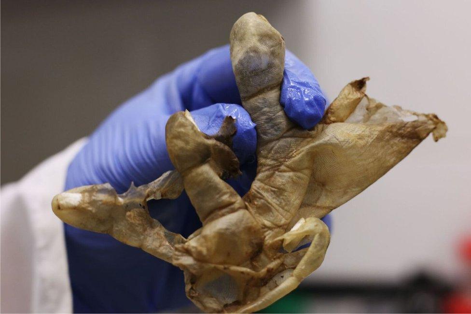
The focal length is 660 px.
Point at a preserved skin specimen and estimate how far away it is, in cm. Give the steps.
Position in the image: (275, 195)
Edge pixels: (130, 245), (434, 114)
Size in the image = sqrt((434 - 130)**2 + (245 - 114)**2) = 331 px
Real size ~ 14.5 cm
Depth = focal length * real size / size in the image = 660 * 14.5 / 331 = 28.9 cm
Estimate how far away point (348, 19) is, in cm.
42.1
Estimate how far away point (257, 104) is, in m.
0.303
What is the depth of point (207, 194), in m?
0.279
